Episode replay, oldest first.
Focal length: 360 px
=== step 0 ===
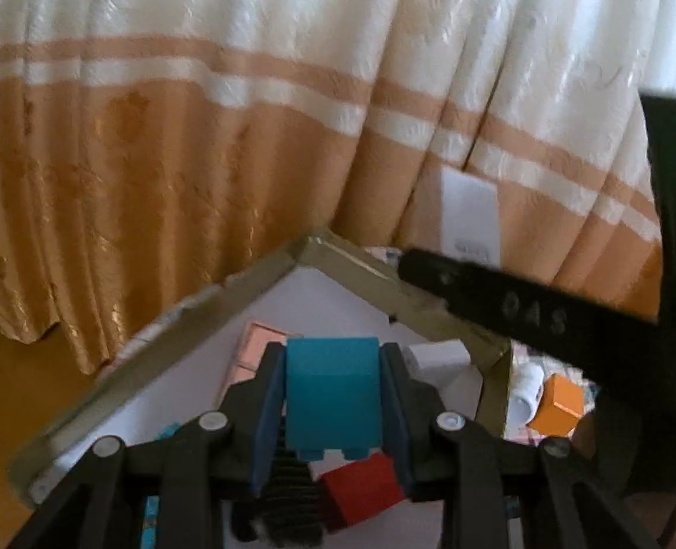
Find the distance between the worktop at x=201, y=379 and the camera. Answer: 8.1 inches
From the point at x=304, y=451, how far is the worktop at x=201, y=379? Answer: 4.7 inches
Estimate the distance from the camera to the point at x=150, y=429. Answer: 6.6 inches
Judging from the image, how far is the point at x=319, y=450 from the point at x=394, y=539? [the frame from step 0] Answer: 4.6 inches
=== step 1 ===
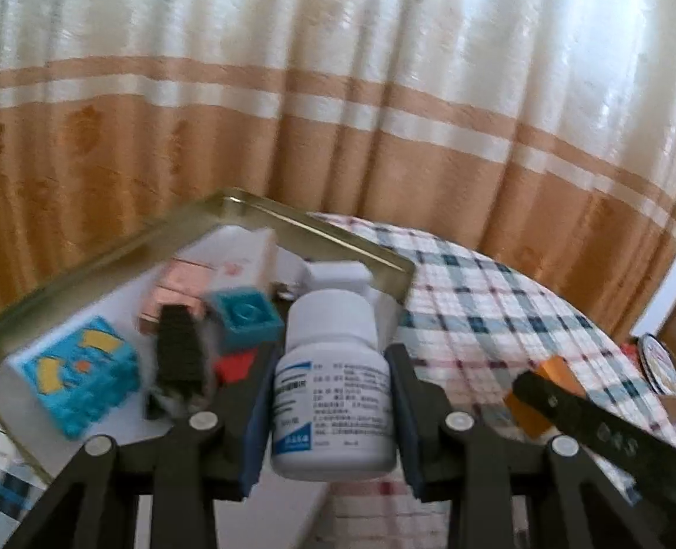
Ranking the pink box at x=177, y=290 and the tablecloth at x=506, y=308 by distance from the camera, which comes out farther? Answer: the tablecloth
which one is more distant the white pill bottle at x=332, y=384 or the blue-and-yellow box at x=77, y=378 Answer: the blue-and-yellow box
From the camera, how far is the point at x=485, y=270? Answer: 16.5 inches
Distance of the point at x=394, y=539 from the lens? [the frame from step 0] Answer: 6.5 inches
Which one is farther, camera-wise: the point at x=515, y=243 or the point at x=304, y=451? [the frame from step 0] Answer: the point at x=515, y=243
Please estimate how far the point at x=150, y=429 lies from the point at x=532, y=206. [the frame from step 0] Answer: 18.3 inches
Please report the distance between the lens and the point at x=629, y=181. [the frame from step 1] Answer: 21.0 inches
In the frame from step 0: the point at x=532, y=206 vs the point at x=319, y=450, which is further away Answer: the point at x=532, y=206
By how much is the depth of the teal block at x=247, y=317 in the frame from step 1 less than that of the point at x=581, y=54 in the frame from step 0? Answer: 3.3 inches
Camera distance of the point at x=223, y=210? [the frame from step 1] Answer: 13.1 inches
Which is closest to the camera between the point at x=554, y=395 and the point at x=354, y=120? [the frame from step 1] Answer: the point at x=554, y=395
